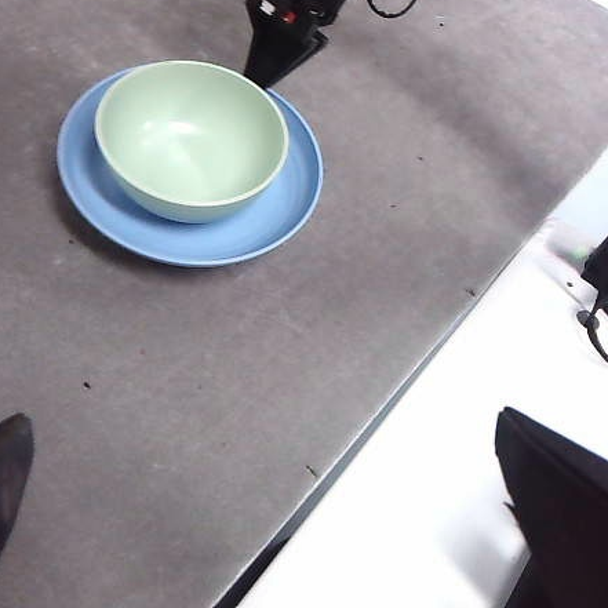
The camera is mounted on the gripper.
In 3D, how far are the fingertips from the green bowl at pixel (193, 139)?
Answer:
447 mm.
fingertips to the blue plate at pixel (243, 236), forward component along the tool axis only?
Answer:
377 mm.
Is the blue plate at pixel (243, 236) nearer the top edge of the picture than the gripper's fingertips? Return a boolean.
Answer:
True.
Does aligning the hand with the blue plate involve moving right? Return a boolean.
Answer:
False
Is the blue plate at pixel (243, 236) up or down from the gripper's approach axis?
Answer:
Down.
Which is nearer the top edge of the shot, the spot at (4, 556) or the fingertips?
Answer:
The fingertips.
